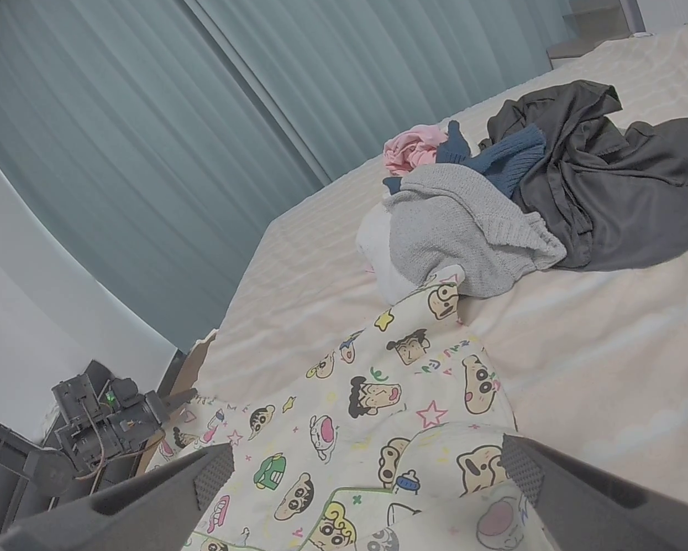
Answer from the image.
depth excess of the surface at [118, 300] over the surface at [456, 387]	149 centimeters
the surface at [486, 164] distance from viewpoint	31 centimeters
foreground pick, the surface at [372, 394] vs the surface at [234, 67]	the surface at [372, 394]
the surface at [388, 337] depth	29 centimeters
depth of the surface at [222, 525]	24 centimeters
